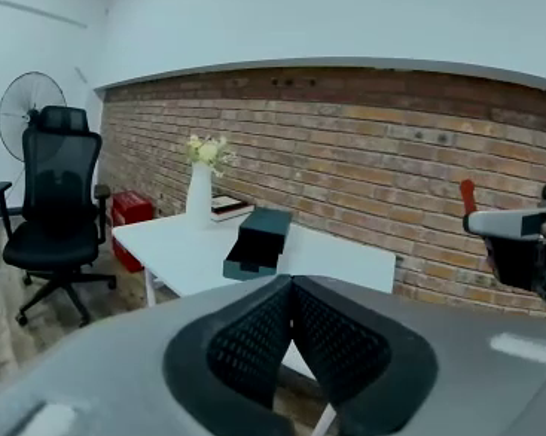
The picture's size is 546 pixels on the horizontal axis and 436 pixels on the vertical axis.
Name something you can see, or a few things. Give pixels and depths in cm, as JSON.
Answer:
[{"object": "box", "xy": [258, 240], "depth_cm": 72.5}]

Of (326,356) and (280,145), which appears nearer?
(326,356)

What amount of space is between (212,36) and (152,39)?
2.248 ft

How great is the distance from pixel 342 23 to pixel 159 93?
1383 mm

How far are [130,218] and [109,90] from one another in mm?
1613

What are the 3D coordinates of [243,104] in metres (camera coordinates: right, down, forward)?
(-0.157, -0.564, 1.031)

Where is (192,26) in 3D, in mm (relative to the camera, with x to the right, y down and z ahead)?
(-482, -1055, 944)

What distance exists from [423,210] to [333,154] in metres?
0.405

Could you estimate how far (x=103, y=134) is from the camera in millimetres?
2087

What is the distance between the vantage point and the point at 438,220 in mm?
700

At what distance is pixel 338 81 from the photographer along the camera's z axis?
76.9 centimetres

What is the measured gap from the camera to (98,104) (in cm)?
202.9

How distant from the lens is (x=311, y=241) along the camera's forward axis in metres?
0.849

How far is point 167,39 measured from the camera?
3.516 ft

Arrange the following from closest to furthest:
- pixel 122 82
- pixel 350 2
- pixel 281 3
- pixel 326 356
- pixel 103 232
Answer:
pixel 326 356 → pixel 350 2 → pixel 281 3 → pixel 103 232 → pixel 122 82

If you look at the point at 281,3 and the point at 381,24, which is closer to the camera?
the point at 381,24

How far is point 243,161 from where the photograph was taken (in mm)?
1093

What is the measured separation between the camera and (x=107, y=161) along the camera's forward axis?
205.8 centimetres
